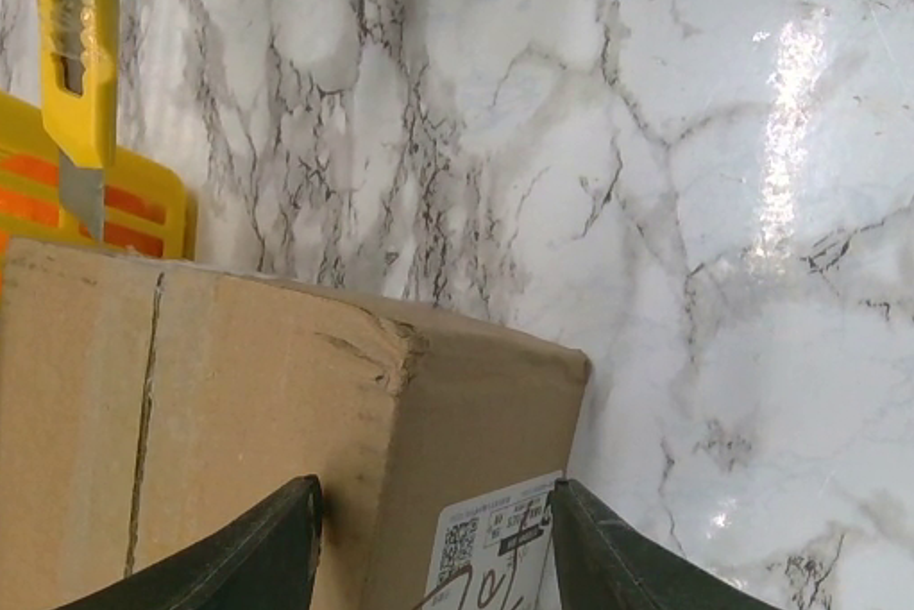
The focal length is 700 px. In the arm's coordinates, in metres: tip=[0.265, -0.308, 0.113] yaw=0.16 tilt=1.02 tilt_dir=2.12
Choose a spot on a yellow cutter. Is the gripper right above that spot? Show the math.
Yellow cutter: at (92, 18)
Going straight down, the gripper lands at: (597, 471)
Error right in the image ≈ -0.078 m
Error up in the image ≈ 0.113 m
Image right, in the arm's axes = (cos(yaw), sin(yaw)) = (cos(0.16), sin(0.16)) = (0.987, 0.159)
Image up, in the arm's axes = (-sin(yaw), cos(yaw)) = (-0.159, 0.987)
Move = error right * image right + error up * image up = -0.078 * (0.987, 0.159) + 0.113 * (-0.159, 0.987) = (-0.095, 0.099) m
New position = tip + move = (0.265, -0.308) + (-0.095, 0.099) = (0.170, -0.209) m
Distance to move = sqrt((-0.095)^2 + 0.099^2) = 0.137 m
Lined up (within 0.02 m)? 0.137 >= 0.02, so no
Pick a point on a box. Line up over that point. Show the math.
Box: at (167, 390)
Going straight down, the gripper lands at: (597, 471)
Error right in the image ≈ -0.075 m
Error up in the image ≈ 0.024 m
Image right, in the arm's axes = (cos(yaw), sin(yaw)) = (cos(0.16), sin(0.16)) = (0.987, 0.159)
Image up, in the arm's axes = (-sin(yaw), cos(yaw)) = (-0.159, 0.987)
Move = error right * image right + error up * image up = -0.075 * (0.987, 0.159) + 0.024 * (-0.159, 0.987) = (-0.078, 0.012) m
New position = tip + move = (0.265, -0.308) + (-0.078, 0.012) = (0.187, -0.296) m
Distance to move = sqrt((-0.078)^2 + 0.012^2) = 0.079 m
Lined up already (within 0.02 m)? 0.079 >= 0.02, so no
